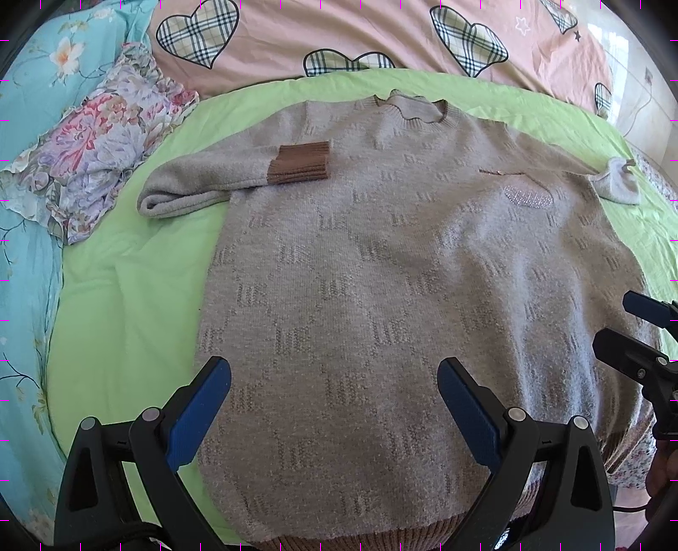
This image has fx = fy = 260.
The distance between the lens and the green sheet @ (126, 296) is 193 mm.
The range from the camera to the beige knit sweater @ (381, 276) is 190 mm.
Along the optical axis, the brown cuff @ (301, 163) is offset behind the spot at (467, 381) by 176 mm.
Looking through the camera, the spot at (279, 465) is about 123 mm away.
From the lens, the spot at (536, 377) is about 134 mm away.
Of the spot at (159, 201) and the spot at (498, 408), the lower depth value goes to the spot at (498, 408).
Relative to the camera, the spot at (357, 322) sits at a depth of 169 mm.
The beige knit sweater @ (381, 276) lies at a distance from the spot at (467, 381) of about 113 mm.
